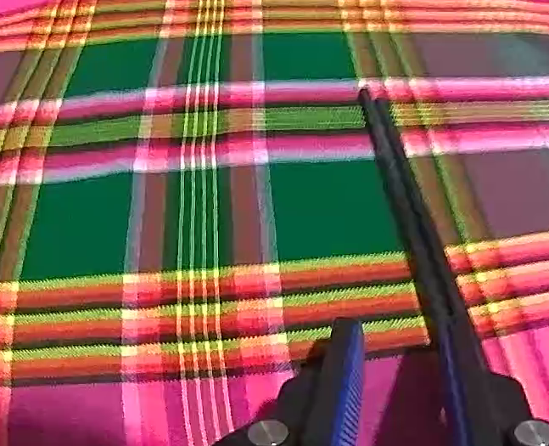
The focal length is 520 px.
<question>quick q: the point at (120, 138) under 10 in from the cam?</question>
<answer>yes</answer>
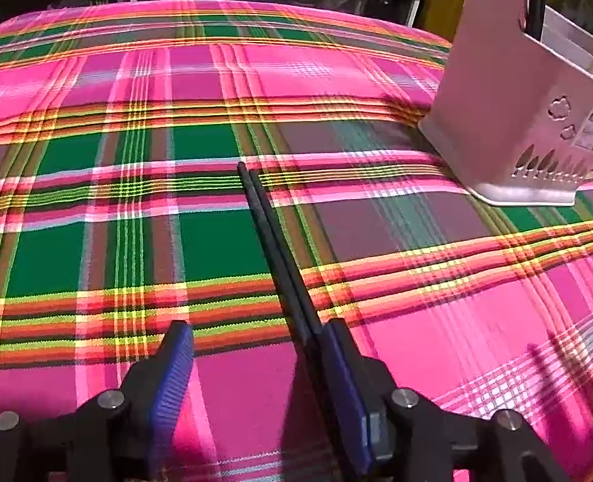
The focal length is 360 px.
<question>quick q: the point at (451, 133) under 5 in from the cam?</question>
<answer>no</answer>
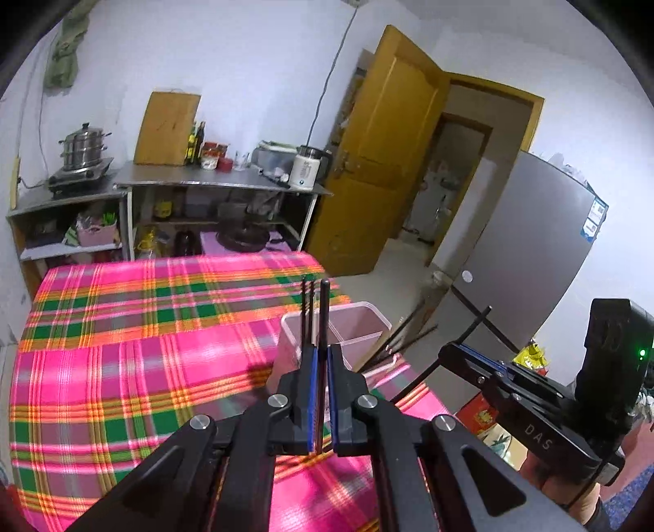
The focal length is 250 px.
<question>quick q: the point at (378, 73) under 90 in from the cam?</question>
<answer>yes</answer>
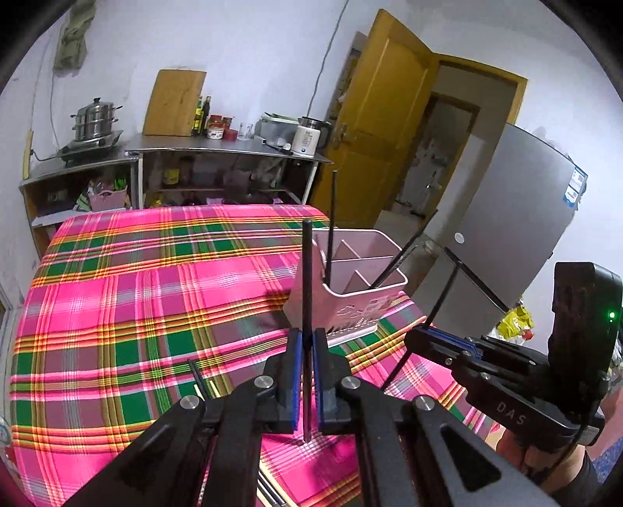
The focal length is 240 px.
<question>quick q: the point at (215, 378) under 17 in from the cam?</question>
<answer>yes</answer>
